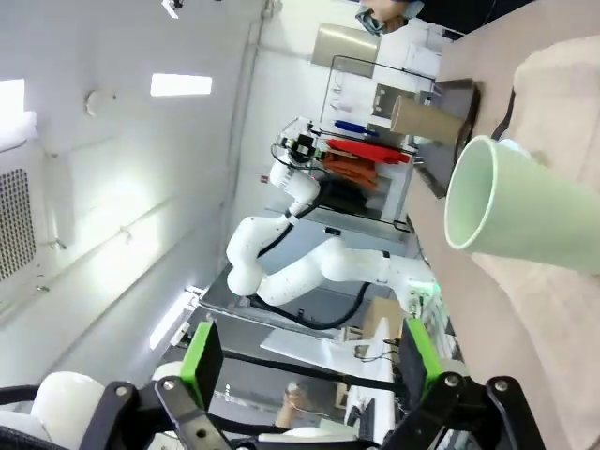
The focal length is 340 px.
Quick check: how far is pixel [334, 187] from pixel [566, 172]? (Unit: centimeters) 409
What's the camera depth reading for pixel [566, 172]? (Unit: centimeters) 30
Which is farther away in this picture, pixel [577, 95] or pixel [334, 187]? pixel [334, 187]
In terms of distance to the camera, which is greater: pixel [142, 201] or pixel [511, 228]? pixel [142, 201]
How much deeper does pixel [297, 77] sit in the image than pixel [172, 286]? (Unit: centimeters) 57
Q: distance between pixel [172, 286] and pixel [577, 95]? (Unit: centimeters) 363
